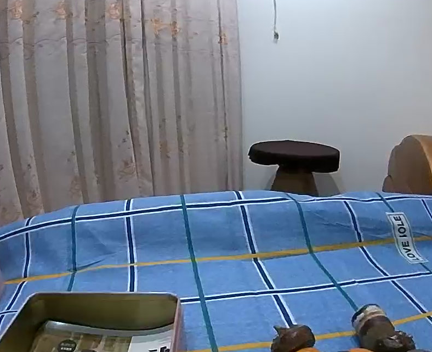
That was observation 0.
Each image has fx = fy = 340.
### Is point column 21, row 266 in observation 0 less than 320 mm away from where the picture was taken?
no

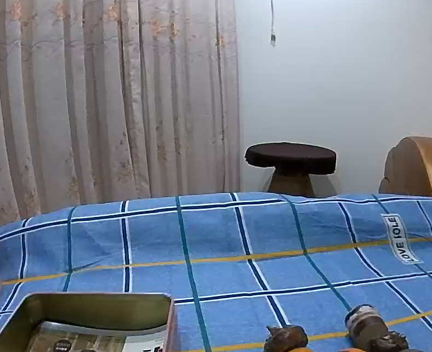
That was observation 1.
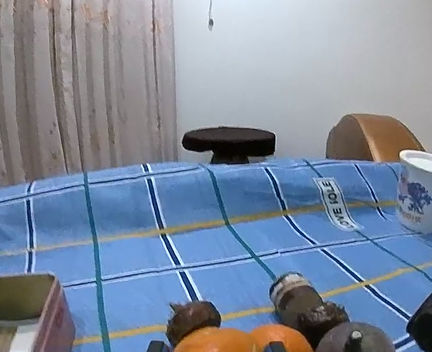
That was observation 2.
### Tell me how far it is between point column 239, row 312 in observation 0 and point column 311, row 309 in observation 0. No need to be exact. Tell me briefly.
That's roughly 76 mm.

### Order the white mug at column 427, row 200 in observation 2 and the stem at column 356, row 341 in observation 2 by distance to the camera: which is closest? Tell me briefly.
The stem is nearer the lens.

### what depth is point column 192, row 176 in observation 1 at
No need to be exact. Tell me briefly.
Its depth is about 2227 mm.

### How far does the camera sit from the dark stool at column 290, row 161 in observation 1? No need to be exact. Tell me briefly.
2150 mm or so.

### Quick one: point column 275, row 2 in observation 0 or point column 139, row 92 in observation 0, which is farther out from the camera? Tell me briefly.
Point column 275, row 2 in observation 0 is farther.

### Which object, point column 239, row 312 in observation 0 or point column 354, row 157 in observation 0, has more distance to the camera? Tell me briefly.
Point column 354, row 157 in observation 0, by depth.

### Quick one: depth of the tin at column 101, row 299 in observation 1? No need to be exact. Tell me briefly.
It's roughly 277 mm from the lens.

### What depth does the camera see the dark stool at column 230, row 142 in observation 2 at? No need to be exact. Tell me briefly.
2131 mm.

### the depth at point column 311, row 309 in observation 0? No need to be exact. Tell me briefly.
316 mm or so.

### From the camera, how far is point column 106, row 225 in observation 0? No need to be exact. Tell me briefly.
Its depth is about 438 mm.

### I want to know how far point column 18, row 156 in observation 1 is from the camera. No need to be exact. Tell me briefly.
It's 1050 mm away.

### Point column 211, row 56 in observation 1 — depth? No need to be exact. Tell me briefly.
The camera is 2269 mm from point column 211, row 56 in observation 1.

